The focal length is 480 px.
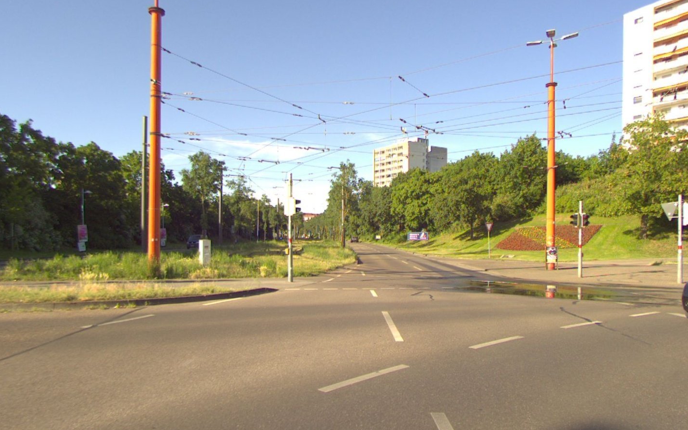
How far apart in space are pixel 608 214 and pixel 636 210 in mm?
6680

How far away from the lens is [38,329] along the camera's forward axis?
711 centimetres

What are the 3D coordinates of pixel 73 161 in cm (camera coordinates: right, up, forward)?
(-2801, 534, 4893)

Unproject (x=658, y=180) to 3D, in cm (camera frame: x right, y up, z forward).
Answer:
(2778, 285, 4385)

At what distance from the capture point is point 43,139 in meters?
47.3

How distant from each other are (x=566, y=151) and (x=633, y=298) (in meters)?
56.7

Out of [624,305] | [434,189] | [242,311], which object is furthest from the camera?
[434,189]

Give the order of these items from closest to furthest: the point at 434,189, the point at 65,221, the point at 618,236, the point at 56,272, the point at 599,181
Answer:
the point at 56,272 → the point at 618,236 → the point at 65,221 → the point at 599,181 → the point at 434,189

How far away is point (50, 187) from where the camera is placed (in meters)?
50.3

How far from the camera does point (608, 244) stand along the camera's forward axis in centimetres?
4561

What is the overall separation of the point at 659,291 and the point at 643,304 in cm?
441

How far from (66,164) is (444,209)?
41.2 m

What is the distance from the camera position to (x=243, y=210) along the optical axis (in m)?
59.9

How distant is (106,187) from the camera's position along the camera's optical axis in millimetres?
51514

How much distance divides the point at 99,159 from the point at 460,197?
3976cm

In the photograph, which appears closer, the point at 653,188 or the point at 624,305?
the point at 624,305

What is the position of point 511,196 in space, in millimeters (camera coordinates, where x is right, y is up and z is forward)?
(20601, 2128, 60324)

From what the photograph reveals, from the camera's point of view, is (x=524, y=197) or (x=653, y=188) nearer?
(x=653, y=188)

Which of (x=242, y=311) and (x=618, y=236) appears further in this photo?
(x=618, y=236)

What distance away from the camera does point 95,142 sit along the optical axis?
53.7 metres

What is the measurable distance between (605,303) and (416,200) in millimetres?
58858

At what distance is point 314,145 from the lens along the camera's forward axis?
21.2 meters

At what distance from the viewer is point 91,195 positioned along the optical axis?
50.7 meters
